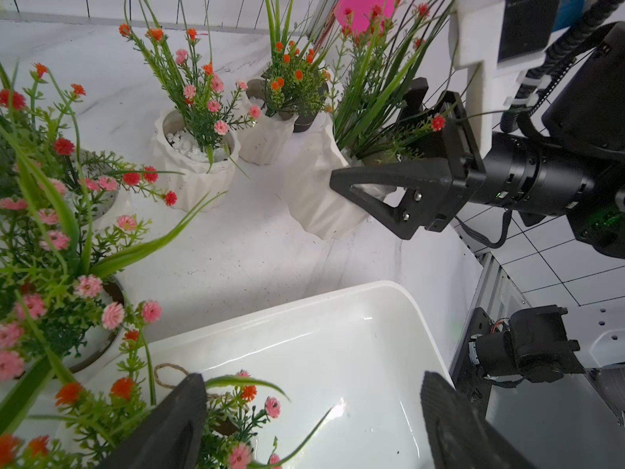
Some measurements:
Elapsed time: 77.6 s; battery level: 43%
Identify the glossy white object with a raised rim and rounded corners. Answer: It is a white tray or basin.
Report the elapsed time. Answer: 77.6 s
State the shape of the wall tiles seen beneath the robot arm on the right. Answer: Four-sided, with straight edges
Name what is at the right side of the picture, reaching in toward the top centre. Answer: A black robot arm with a gripper
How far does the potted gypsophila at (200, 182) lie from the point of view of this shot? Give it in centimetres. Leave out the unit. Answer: 27.6
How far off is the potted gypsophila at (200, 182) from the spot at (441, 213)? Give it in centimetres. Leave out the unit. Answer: 23.0
